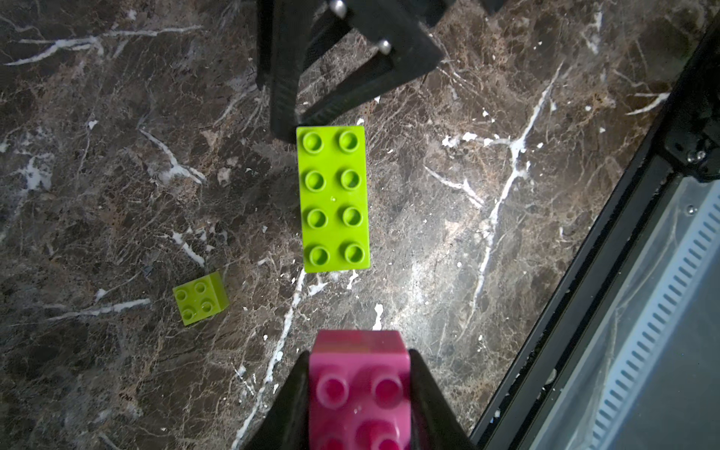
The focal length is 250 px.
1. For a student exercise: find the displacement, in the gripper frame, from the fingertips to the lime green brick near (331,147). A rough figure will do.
11 mm to the left, then 62 mm up, then 57 mm forward
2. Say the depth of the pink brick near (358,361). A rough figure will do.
79 mm
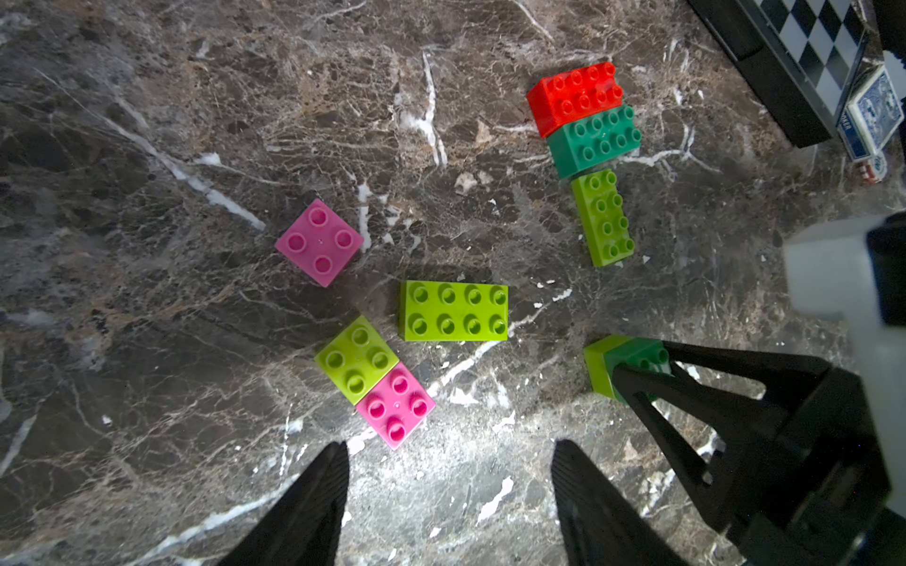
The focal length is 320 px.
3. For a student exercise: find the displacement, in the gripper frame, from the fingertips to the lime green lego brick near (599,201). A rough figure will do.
113 mm to the right, then 28 mm up, then 167 mm forward
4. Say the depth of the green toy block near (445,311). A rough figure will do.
182 mm
